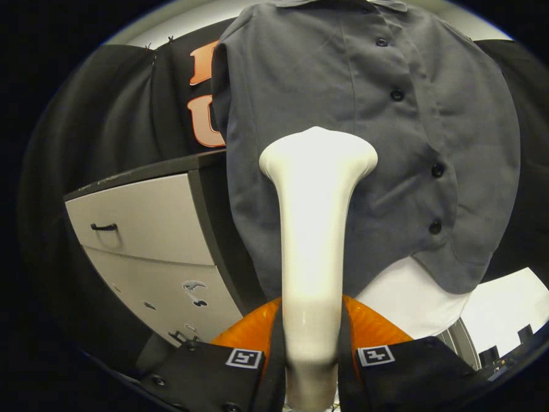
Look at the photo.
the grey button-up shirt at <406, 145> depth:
178mm
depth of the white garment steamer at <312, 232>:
127mm
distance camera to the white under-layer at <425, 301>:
232mm
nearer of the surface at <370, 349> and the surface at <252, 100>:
the surface at <370, 349>
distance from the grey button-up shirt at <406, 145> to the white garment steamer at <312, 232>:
163mm
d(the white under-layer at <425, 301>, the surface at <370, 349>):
302mm
